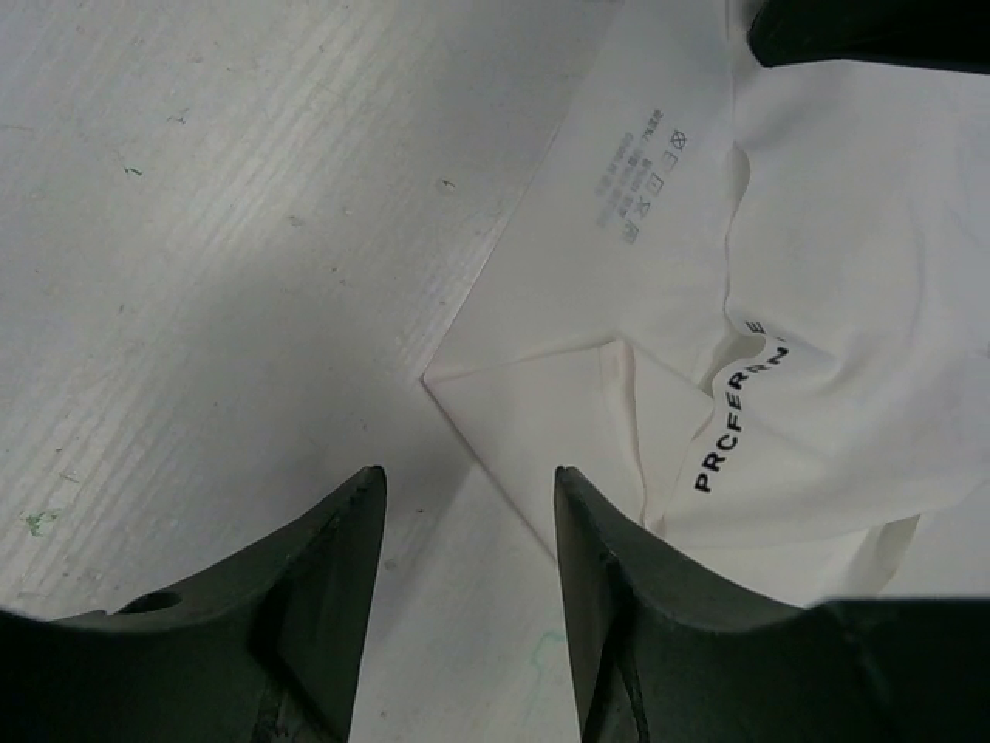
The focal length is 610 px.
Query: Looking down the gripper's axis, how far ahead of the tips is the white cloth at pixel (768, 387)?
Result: Around 6 centimeters forward.
